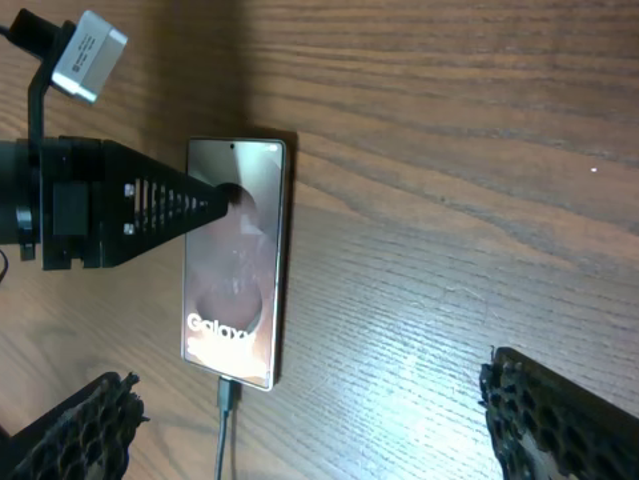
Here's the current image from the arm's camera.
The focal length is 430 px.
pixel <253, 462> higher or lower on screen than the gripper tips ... Lower.
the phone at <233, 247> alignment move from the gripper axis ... 0.041 meters left, 0.054 meters down.
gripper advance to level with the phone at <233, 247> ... 0.187 meters.
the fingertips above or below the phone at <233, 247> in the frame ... Below.
